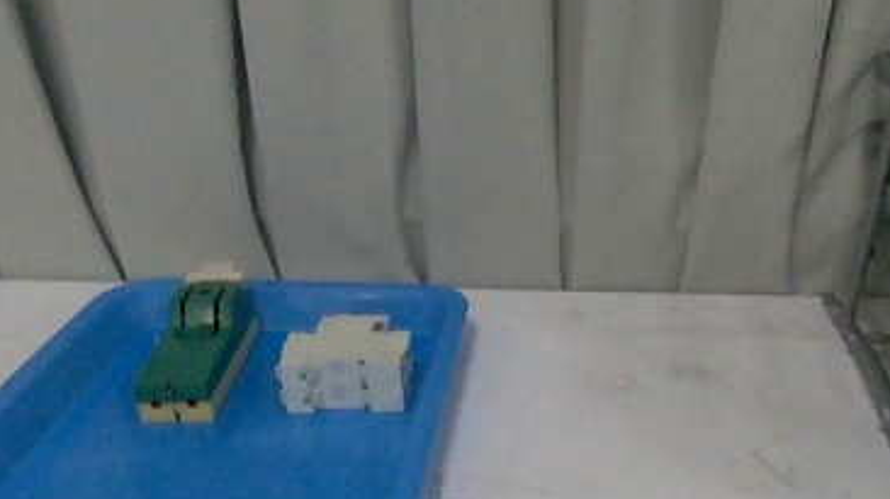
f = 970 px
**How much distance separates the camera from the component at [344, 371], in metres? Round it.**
0.59

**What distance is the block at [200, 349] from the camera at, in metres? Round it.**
0.61

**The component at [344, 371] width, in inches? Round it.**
3

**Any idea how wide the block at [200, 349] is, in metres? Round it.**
0.05

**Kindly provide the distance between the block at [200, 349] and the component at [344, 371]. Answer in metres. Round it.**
0.10

